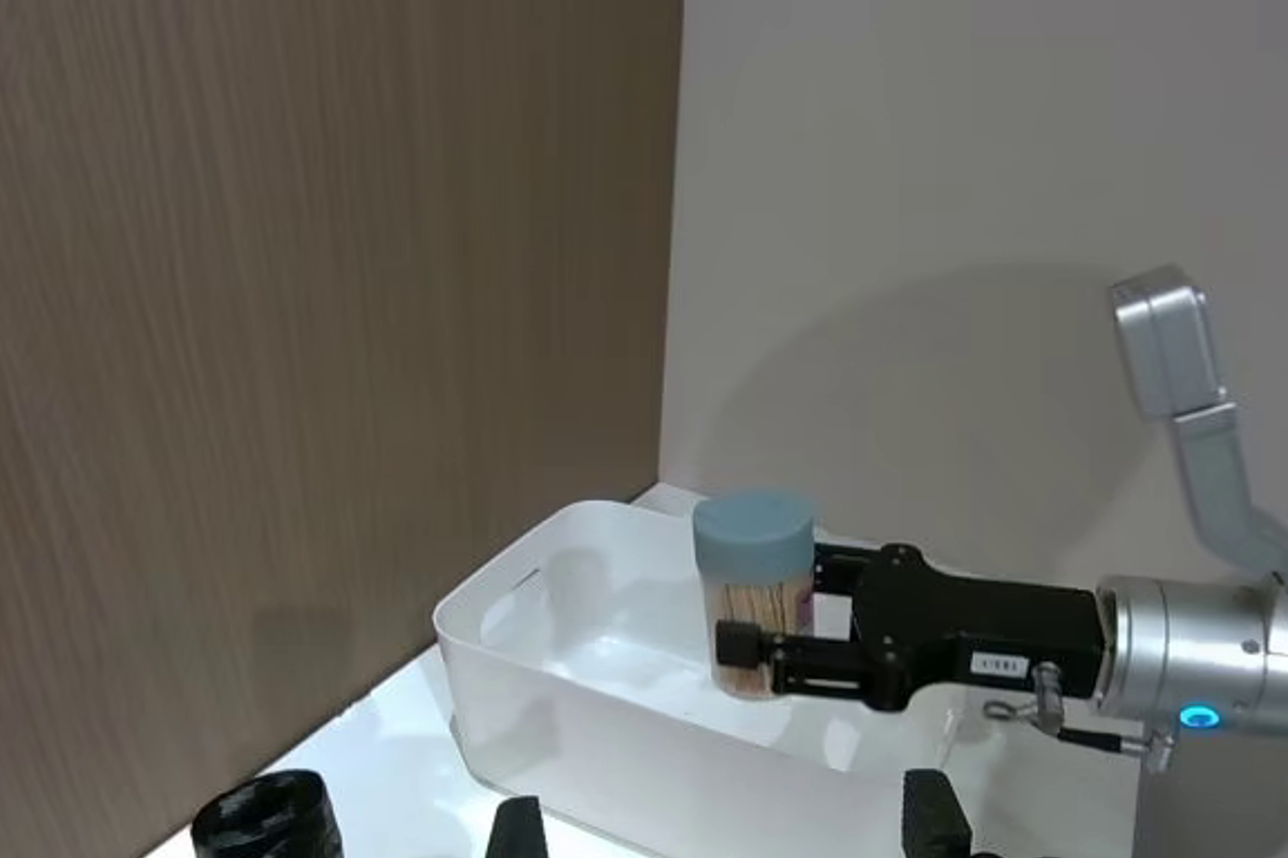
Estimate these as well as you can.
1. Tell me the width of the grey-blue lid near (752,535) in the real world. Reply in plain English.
Somewhere near 4.7 centimeters.
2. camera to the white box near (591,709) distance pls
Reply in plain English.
46.9 centimeters from the camera.
